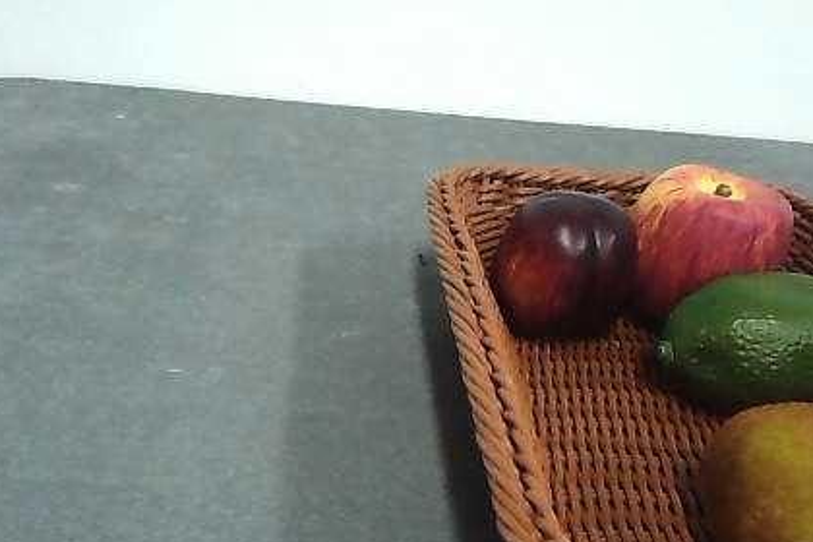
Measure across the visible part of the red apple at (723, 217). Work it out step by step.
Real span ≈ 6.4 cm
Edge pixels: (639, 255), (779, 193)
Span in pixels = √((779 − 639)² + (255 − 193)²) = 153 px
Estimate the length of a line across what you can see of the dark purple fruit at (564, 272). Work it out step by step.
Real span ≈ 6.3 cm
Edge pixels: (564, 192), (564, 337)
Span in pixels = 337 − 192 = 145 px
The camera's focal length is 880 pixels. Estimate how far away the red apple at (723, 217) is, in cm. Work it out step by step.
Depth = focal length × real span ÷ span in pixels = 880 × 6.4 ÷ 153 = 36.8 cm
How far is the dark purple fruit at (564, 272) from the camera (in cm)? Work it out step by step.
Depth = focal length × real span ÷ span in pixels = 880 × 6.3 ÷ 145 = 38.2 cm
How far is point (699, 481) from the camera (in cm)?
29.0
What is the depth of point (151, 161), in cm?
56.3
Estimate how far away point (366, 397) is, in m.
0.360
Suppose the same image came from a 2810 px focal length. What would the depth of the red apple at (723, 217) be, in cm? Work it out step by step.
Depth = focal length × real span ÷ span in pixels = 2810 × 6.4 ÷ 153 = 117.5 cm
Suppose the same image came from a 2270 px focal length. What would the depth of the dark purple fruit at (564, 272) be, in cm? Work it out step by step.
Depth = focal length × real span ÷ span in pixels = 2270 × 6.3 ÷ 145 = 98.6 cm
